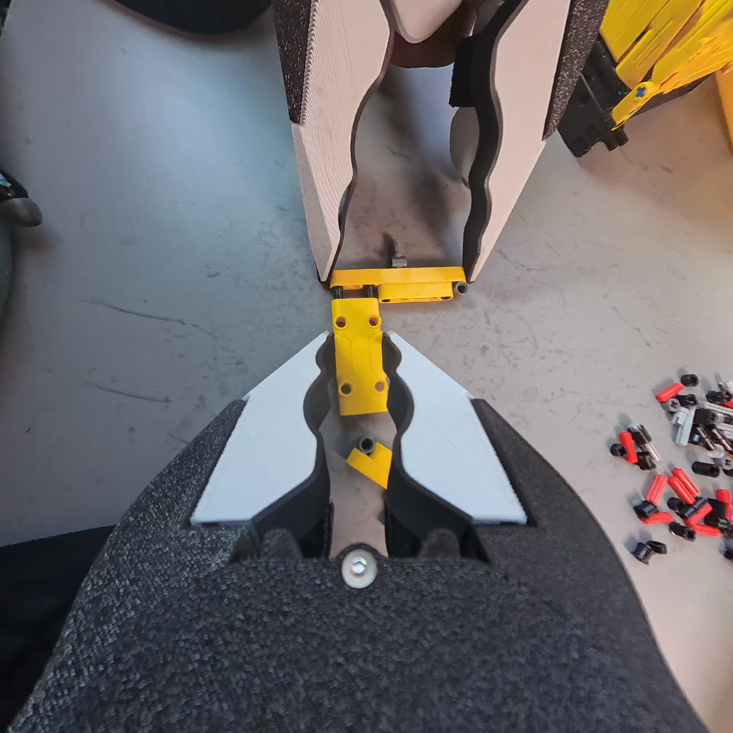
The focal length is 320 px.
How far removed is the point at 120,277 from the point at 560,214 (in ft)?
0.781

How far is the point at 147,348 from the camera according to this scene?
0.476ft

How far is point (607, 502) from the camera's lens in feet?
0.567

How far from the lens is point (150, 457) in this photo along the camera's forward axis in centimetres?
14.1

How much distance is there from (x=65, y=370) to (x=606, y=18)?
30.6 cm

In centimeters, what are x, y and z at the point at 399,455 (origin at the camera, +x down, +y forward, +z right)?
(2.1, 7.6, 0.8)

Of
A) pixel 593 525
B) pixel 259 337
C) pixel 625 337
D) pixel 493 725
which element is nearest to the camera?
pixel 493 725

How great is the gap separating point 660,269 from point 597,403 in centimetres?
9.5

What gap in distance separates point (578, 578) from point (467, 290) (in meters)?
0.139

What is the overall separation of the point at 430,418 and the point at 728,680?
9.72 inches

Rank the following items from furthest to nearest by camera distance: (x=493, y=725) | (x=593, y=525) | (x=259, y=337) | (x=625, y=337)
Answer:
(x=625, y=337)
(x=259, y=337)
(x=593, y=525)
(x=493, y=725)

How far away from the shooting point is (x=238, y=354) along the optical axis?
5.96 inches

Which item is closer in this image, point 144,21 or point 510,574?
point 510,574

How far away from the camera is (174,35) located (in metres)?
0.161

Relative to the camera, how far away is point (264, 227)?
0.523 ft

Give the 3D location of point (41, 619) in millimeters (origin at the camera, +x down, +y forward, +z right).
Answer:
(90, 112, -116)

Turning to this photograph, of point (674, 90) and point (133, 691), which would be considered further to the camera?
point (674, 90)

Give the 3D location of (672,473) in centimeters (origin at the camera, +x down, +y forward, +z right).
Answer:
(6.0, 18.0, 17.2)

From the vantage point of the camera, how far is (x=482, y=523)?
6.3 cm

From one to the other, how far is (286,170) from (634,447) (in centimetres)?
24.2

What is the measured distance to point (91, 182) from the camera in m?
0.148

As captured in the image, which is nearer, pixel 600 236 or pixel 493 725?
pixel 493 725

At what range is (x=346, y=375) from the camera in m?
0.151
